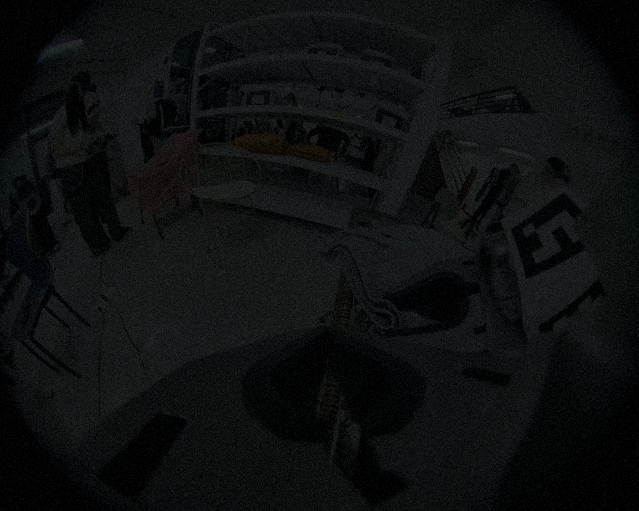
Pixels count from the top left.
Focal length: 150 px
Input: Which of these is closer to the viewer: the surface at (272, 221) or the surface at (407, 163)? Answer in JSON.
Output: {"result": "surface at (407, 163)"}
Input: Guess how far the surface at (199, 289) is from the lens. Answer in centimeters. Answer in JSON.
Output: {"result_cm": 78.7}
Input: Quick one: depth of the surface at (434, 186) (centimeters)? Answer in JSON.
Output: {"result_cm": 348.9}
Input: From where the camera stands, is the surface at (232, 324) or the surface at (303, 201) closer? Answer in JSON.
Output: {"result": "surface at (232, 324)"}
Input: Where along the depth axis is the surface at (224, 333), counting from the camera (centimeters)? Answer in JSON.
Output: {"result_cm": 65.7}
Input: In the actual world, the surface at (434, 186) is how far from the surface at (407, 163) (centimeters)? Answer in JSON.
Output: {"result_cm": 384.9}
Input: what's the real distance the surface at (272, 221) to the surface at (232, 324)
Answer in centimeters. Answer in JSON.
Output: {"result_cm": 107.5}
